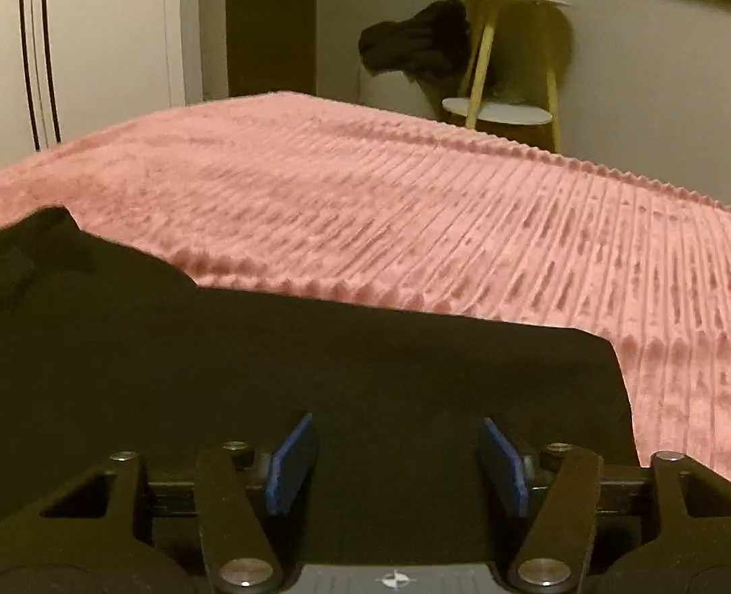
- What's the spatial distance between the spot at pixel <644, 213> and the bed at <524, 226>? A rough figure will do.
- 11 centimeters
- What's the distance from my viewpoint to the spot at pixel <725, 116>? A rough figure will do.
- 122 centimeters
- closest to cam between the bed at <524, 226> and the spot at pixel <303, 22>?
- the bed at <524, 226>
- I'd like to know the distance between the spot at pixel <303, 22> and the spot at pixel <181, 75>. A rough figure will do.
- 126 centimeters
- Depth estimate for the spot at pixel <644, 213>, please. A rough figure will do.
- 33 centimeters
